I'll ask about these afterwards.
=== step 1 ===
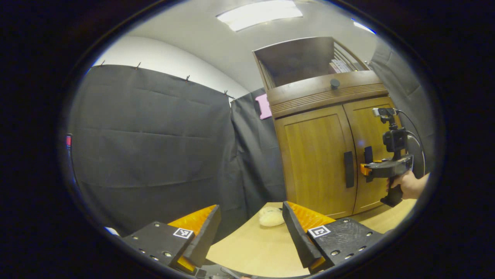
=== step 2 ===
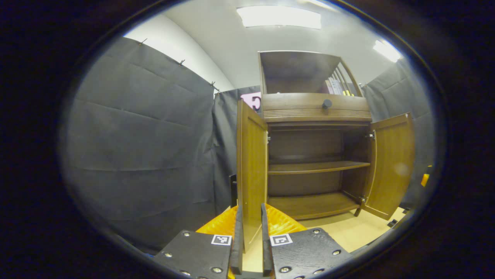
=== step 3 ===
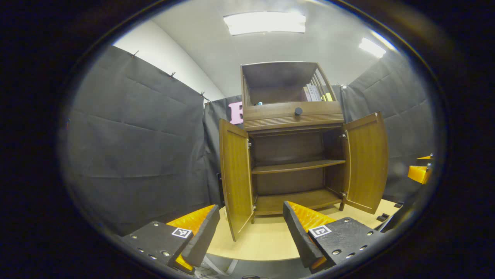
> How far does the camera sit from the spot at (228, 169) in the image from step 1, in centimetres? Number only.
129.0
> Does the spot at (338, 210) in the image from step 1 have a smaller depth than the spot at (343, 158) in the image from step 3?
Yes.
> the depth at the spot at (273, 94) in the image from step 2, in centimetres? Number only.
53.2
